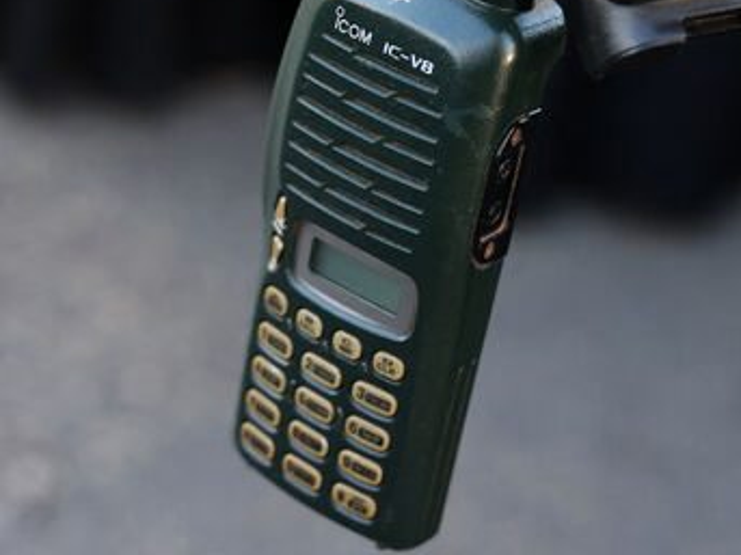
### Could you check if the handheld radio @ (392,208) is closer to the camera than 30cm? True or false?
false

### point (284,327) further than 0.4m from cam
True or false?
true

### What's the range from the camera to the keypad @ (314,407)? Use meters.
It's about 0.559m away.

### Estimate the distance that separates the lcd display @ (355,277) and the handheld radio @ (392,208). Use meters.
Best guess: 0.030m.

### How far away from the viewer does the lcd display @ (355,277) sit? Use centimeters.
Looks like 53.7cm.

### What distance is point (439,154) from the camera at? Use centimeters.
I'd estimate 50.5cm.

